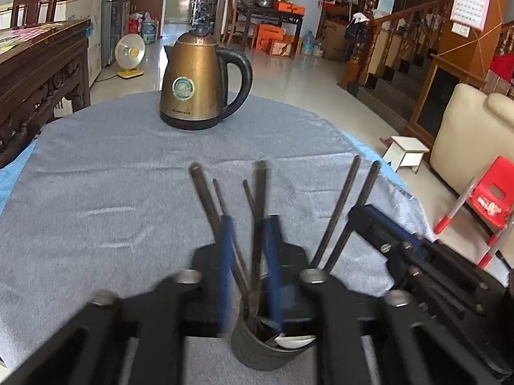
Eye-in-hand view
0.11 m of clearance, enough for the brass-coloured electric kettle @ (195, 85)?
no
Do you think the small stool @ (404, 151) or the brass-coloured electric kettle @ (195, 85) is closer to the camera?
the brass-coloured electric kettle
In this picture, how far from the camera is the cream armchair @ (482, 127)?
1.32 m
